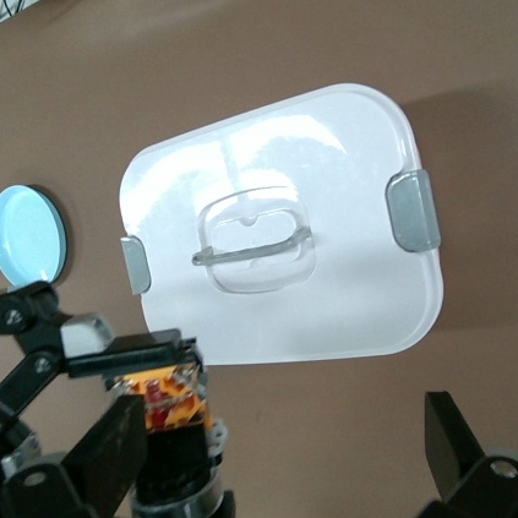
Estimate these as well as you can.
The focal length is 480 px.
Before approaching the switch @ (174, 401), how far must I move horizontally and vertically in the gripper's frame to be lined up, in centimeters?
6.3 to the left, 4.1 down
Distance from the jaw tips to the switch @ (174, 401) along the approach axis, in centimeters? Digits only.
8.2
